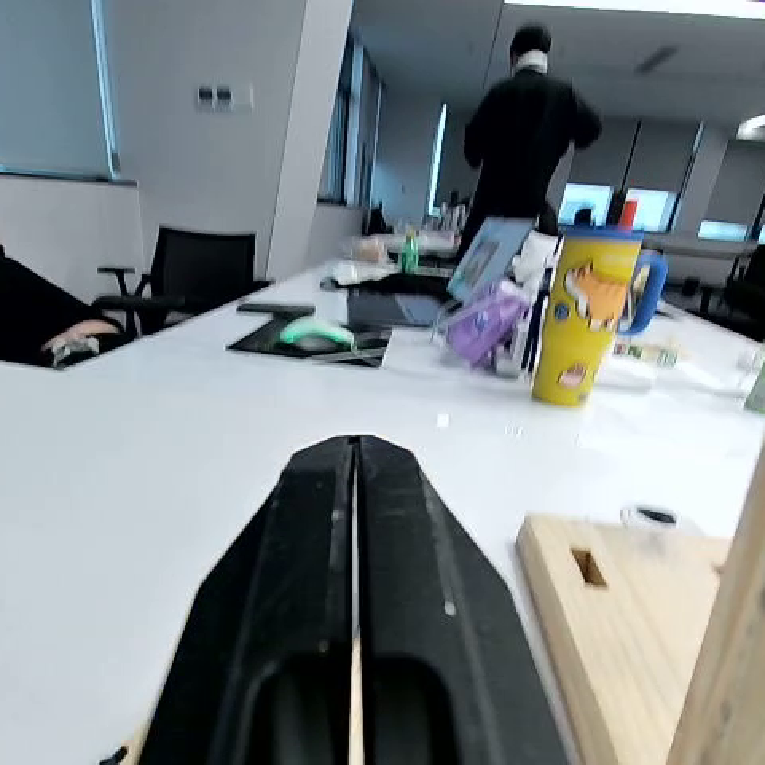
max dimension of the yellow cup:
204 mm
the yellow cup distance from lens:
539 mm
